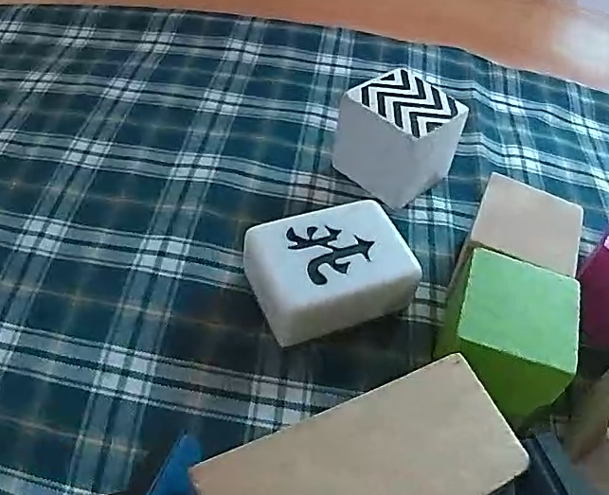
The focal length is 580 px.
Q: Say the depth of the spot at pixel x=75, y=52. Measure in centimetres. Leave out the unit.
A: 23.4
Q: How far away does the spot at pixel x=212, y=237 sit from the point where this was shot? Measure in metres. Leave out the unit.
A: 0.170
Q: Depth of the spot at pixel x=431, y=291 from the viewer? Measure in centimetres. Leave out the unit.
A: 16.6
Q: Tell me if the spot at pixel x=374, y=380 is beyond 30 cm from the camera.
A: nope
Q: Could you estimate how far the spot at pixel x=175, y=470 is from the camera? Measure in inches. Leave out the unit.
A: 3.9
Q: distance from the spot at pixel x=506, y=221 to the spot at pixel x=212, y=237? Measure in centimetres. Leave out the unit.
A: 8.3
